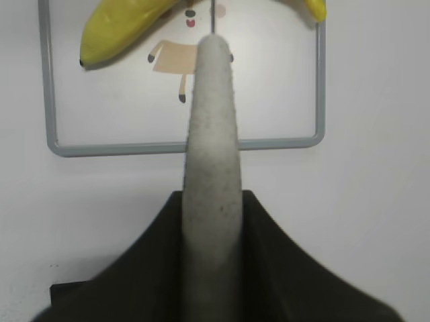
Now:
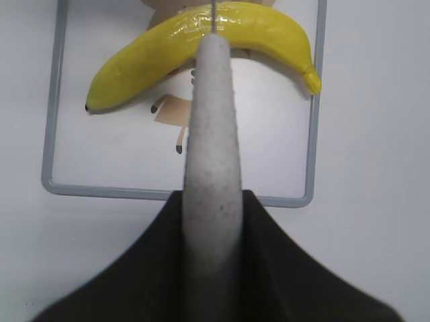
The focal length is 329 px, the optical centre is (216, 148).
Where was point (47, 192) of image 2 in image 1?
[54, 156]
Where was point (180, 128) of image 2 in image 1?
[180, 76]
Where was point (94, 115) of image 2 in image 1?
[90, 70]
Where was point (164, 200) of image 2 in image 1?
[173, 152]
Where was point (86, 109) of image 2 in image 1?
[81, 64]
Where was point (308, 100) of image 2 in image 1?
[313, 30]
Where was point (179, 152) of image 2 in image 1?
[182, 101]
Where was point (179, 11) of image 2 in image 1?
out of view
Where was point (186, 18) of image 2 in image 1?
out of view
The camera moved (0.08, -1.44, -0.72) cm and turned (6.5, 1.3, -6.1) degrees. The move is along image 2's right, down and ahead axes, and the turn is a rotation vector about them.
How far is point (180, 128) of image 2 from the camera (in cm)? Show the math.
In image 1: (180, 76)
Lens distortion: small
With the camera's turn undone = (180, 76) rotated by (-6.5, -1.3, 6.1) degrees = (179, 110)
Parallax in y = 110 - 128 = -18 px
Pixels from centre = 110 - 148 = -38 px
Depth = (focal length * move down - pixels from centre * move ahead) / parallax = (329 * (-1.44) - (-38) * (-0.72)) / (-18) = (-473.76 - 27.36) / (-18) = -501.12 / (-18) = 27.8 cm
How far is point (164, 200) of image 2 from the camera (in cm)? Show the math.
In image 1: (173, 152)
Lens distortion: small
With the camera's turn undone = (173, 152) rotated by (-6.5, -1.3, 6.1) degrees = (163, 184)
Parallax in y = 184 - 200 = -16 px
Pixels from centre = 184 - 148 = 36 px
Depth = (focal length * move down - pixels from centre * move ahead) / parallax = (329 * (-1.44) - 36 * (-0.72)) / (-16) = (-473.76 - (-25.92)) / (-16) = -447.84 / (-16) = 28.0 cm
